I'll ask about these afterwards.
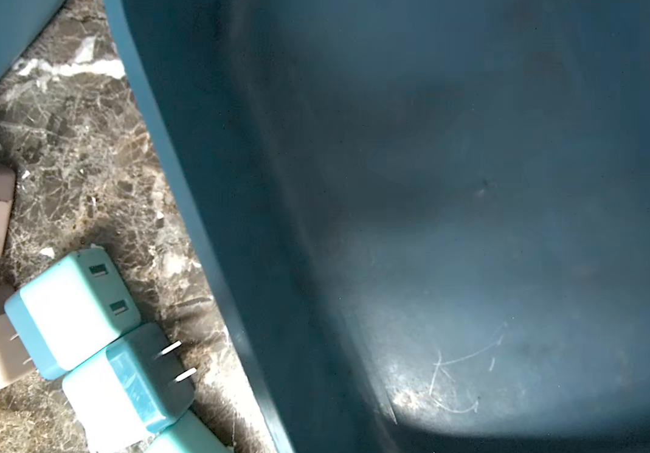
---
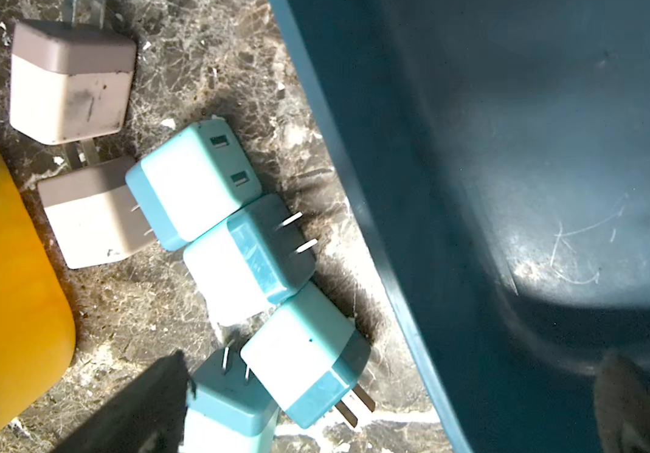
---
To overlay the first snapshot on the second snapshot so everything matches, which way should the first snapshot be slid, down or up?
up
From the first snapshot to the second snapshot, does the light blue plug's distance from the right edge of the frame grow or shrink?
shrink
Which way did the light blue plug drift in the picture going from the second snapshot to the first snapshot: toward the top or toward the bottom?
toward the bottom
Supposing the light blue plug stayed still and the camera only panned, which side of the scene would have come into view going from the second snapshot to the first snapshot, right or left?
right
